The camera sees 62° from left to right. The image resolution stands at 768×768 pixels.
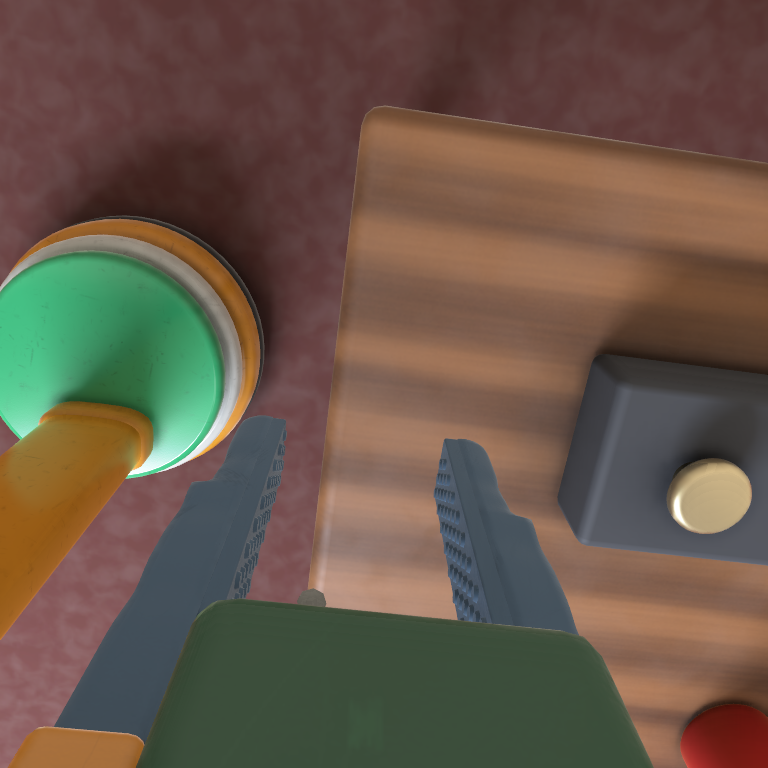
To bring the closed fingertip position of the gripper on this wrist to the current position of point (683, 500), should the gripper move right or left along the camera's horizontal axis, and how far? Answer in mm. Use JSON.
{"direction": "right", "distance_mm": 138}

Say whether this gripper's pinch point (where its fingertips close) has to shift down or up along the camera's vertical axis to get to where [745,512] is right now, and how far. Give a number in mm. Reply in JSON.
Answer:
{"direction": "down", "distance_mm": 38}

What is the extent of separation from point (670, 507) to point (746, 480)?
34mm

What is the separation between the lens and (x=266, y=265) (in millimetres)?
1084

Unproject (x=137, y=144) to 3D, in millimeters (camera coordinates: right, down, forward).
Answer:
(-393, -382, 1017)

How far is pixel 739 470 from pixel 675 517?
0.034 meters

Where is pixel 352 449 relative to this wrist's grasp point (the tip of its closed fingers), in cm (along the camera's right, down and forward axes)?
(-1.1, 1.6, 17.6)

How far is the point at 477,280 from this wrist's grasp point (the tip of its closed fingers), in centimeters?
17.0

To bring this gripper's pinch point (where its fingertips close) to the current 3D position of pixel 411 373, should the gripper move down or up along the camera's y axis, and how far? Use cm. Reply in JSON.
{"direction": "up", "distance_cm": 2.5}

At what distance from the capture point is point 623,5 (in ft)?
3.158

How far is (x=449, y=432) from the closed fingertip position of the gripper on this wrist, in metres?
0.178

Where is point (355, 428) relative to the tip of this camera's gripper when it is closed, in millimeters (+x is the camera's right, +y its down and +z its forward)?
(-9, 5, 172)

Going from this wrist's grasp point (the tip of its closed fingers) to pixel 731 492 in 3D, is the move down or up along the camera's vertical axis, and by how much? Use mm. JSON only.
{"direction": "down", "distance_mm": 28}

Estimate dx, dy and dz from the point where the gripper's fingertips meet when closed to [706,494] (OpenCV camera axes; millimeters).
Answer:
(147, 29, 112)

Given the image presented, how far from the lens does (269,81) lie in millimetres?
989

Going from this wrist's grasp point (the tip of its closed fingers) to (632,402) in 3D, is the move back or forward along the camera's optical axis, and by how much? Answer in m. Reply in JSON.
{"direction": "forward", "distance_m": 0.121}

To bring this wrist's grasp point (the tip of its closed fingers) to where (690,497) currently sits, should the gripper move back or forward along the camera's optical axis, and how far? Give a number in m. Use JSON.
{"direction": "forward", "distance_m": 0.113}

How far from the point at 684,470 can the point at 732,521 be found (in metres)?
0.032

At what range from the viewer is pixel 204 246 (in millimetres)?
1016

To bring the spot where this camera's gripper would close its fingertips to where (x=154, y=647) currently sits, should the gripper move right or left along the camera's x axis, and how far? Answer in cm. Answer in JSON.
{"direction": "left", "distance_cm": 2.4}
